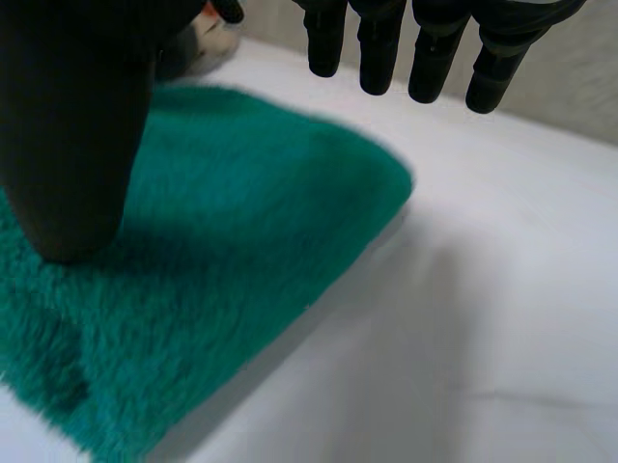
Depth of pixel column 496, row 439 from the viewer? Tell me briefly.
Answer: It's 12.4 centimeters away.
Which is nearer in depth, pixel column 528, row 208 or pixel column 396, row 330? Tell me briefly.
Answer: Pixel column 396, row 330, by the look of it.
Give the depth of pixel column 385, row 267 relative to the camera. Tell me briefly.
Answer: Roughly 19.6 centimeters.
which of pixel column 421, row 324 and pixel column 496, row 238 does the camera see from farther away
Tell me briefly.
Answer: Pixel column 496, row 238 is the farther one.
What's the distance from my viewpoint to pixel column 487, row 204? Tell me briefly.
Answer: Approximately 27.1 centimeters.
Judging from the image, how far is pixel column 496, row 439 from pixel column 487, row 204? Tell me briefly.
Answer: Just about 18.3 centimeters.
